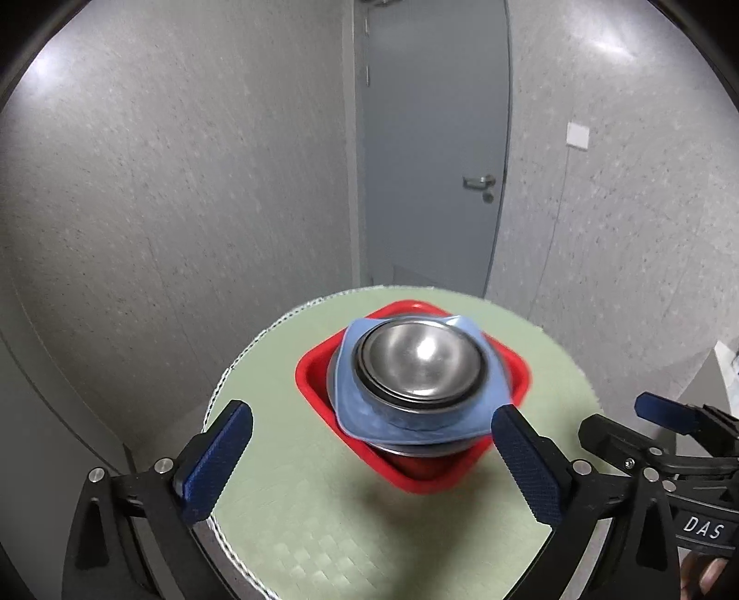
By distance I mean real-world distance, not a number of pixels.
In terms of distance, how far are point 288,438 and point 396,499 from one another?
0.615 feet

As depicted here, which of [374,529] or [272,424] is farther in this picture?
[272,424]

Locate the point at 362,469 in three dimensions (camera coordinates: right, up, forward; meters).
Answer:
(-0.005, -0.224, 0.365)

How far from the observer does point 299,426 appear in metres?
0.422

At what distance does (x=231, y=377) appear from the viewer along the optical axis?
493 millimetres

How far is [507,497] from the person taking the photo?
30.6cm

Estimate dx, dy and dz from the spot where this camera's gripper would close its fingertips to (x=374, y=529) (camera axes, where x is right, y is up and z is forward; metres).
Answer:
(0.011, -0.244, 0.158)

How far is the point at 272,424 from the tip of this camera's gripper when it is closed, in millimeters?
357

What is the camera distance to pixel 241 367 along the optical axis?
51.5 cm

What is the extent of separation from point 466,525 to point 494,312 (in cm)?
50.2

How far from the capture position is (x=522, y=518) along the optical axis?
0.909ft

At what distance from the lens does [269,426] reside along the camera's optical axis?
1.365ft

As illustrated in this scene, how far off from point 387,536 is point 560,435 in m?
0.326

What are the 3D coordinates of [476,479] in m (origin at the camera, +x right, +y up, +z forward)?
(0.159, -0.240, 0.338)

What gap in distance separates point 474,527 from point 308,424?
0.295 metres

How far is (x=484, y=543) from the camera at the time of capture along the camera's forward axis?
259 millimetres

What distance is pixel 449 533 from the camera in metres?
0.277

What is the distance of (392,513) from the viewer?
30.8cm

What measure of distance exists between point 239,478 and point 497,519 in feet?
1.214

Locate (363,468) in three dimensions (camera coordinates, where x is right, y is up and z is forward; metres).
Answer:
(-0.004, -0.224, 0.366)

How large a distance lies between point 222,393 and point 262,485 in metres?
0.196
